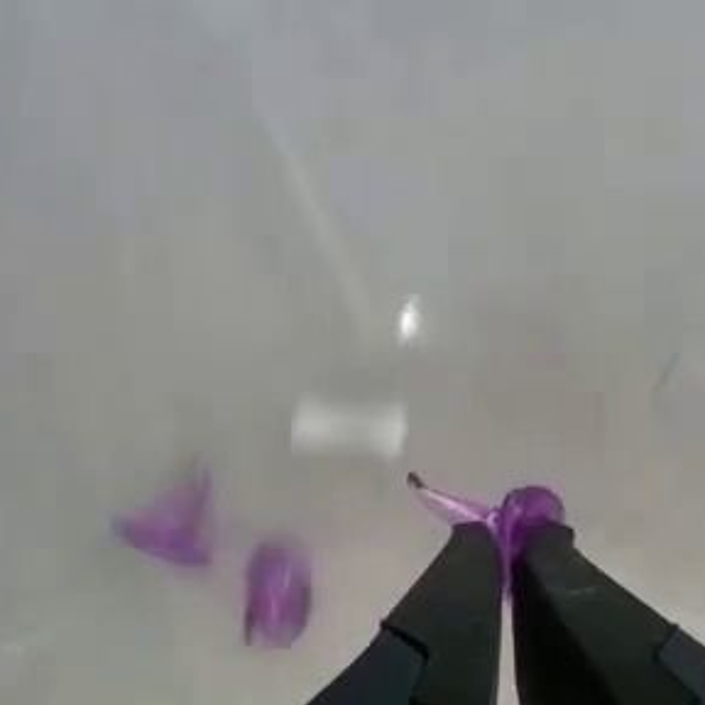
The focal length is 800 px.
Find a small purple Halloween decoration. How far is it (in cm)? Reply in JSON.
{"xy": [277, 564], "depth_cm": 17.7}
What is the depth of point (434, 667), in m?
0.068
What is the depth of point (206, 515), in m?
0.176
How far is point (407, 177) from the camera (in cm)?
16.4
